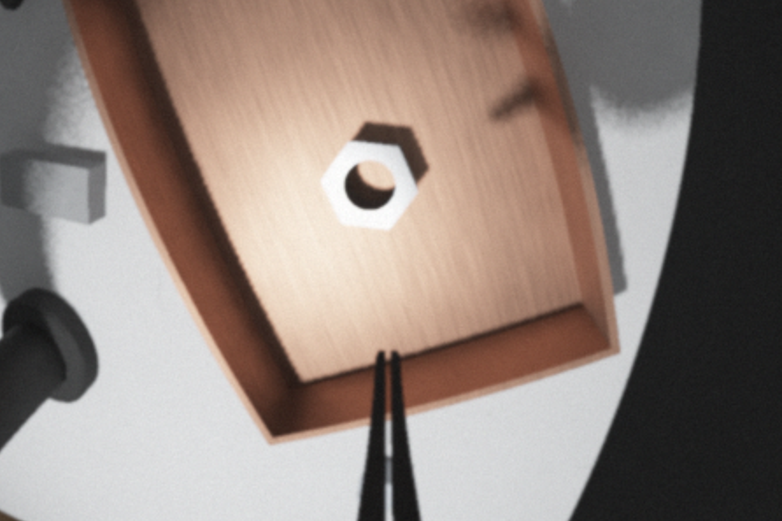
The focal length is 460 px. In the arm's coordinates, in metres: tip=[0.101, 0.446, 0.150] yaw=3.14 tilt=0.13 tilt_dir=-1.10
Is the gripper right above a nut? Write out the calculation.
Nut: pixel (365, 207)
Where the gripper would land: (403, 214)
Offset right in the picture ≈ -0.018 m
Offset up in the picture ≈ 0.007 m
Picture right, in the arm's axes = (cos(yaw), sin(yaw)) = (cos(3.14), sin(3.14)) = (-1.000, 0.002)
Picture up, in the arm's axes = (-sin(yaw), cos(yaw)) = (-0.002, -1.000)
Move = offset right · picture right + offset up · picture up = -0.018 · (-1.000, 0.002) + 0.007 · (-0.002, -1.000) = (0.018, -0.007) m
Goal = tip + move = (0.101, 0.446) + (0.018, -0.007) = (0.119, 0.439) m
Length of the move = √(0.018² + (-0.007)²) = 0.019 m
Lined up (within 0.02 m)? 0.019 < 0.02, so yes
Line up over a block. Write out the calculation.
Block: pixel (53, 185)
Where the gripper would land: (403, 214)
Offset right in the picture ≈ -0.203 m
Offset up in the picture ≈ 0.027 m
Picture right, in the arm's axes = (cos(yaw), sin(yaw)) = (cos(3.14), sin(3.14)) = (-1.000, 0.002)
Picture up, in the arm's axes = (-sin(yaw), cos(yaw)) = (-0.002, -1.000)
Move = offset right · picture right + offset up · picture up = -0.203 · (-1.000, 0.002) + 0.027 · (-0.002, -1.000) = (0.203, -0.027) m
Goal = tip + move = (0.101, 0.446) + (0.203, -0.027) = (0.304, 0.419) m
Length of the move = √(0.203² + (-0.027)²) = 0.205 m
Lined up before the move (within 0.02 m)? 0.205 ≥ 0.02, so no
